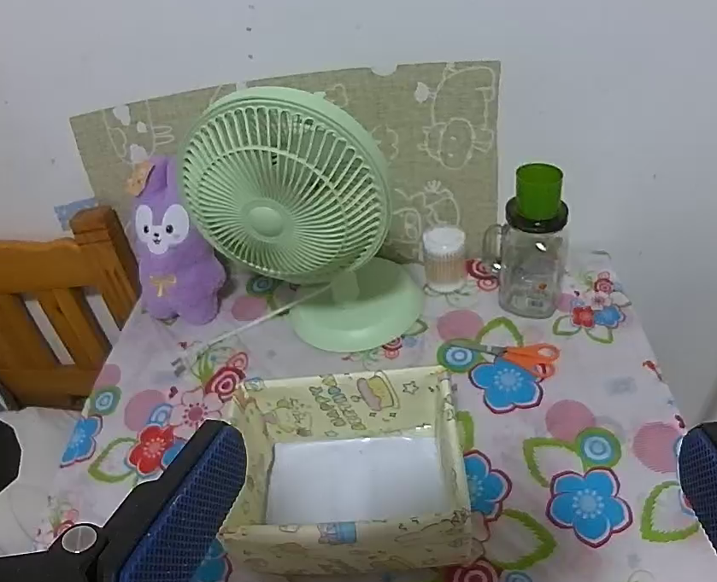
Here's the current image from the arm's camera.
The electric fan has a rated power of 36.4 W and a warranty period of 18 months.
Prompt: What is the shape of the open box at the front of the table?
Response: The open box is rectangular.

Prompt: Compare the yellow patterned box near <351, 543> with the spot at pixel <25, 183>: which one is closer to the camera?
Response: The yellow patterned box near <351, 543>

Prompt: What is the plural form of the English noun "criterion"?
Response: Criteria

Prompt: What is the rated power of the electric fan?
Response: 36.4 W

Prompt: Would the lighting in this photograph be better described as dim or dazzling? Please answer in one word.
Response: Dim

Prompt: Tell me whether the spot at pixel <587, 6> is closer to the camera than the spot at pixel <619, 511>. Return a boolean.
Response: False

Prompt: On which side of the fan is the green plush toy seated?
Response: The plush toy is purple, and it is on the left.

